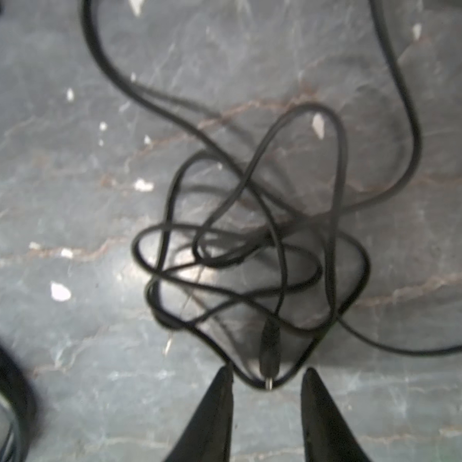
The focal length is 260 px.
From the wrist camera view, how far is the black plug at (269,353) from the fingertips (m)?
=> 0.008 meters
